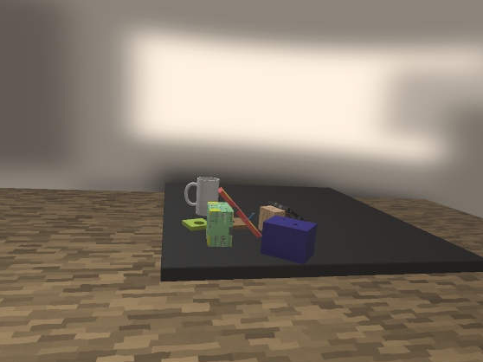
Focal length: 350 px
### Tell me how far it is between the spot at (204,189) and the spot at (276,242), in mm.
350

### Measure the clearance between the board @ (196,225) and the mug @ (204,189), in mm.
61

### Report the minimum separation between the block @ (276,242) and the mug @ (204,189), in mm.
273

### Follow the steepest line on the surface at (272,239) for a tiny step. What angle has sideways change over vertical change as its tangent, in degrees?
0

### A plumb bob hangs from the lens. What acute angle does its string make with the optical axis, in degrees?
80

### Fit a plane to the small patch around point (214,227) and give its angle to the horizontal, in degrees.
90

